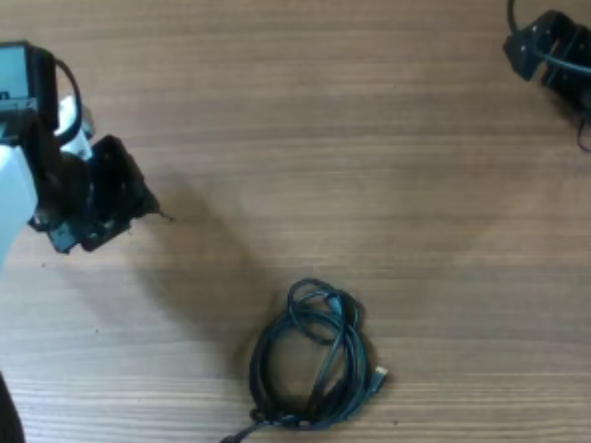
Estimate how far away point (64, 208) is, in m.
0.766
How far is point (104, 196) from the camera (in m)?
0.793
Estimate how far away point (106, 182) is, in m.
0.797
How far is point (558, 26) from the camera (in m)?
0.884
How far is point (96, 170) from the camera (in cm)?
79.0
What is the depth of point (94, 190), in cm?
77.8
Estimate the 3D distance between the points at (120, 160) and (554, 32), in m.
0.433
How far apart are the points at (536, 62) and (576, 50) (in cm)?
3.9
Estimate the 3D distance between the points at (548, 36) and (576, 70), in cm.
4.3
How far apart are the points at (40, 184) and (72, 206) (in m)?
0.104
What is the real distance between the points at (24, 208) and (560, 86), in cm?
52.8
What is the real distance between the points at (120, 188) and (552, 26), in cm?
44.0
